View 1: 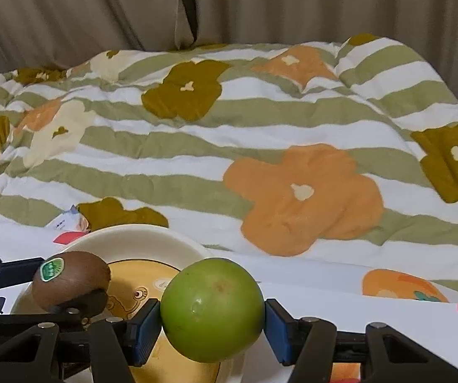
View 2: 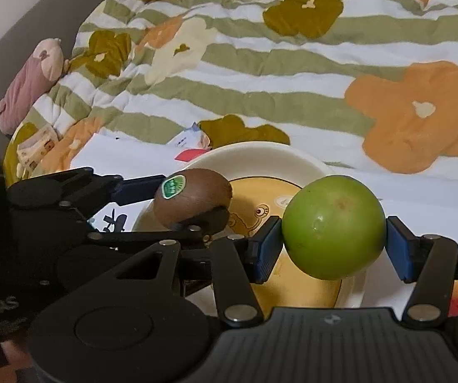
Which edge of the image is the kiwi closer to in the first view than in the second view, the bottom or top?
bottom
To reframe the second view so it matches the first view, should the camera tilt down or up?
up
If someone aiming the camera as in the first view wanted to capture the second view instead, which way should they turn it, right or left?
left
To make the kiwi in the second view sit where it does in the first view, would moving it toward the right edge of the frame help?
no
